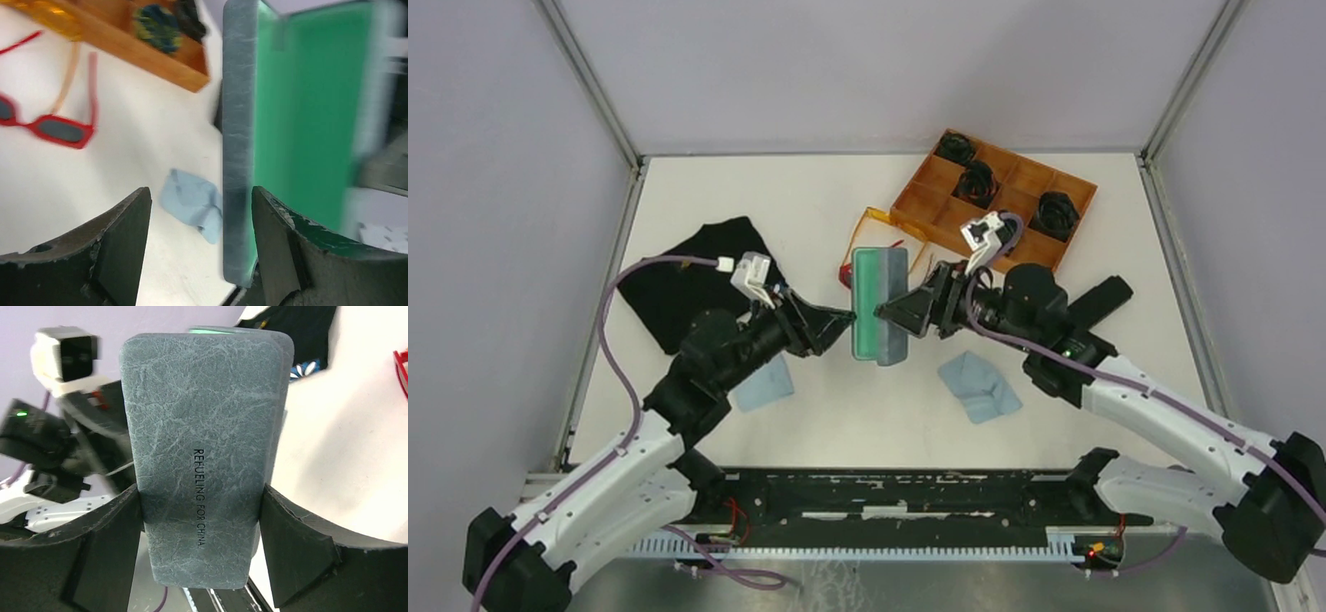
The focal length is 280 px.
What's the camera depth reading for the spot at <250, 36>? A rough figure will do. 5in.
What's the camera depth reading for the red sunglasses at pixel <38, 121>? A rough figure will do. 12in.
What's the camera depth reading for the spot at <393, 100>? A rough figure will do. 8in.
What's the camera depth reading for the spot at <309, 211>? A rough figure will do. 6in.
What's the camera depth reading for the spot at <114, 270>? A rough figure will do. 3in.
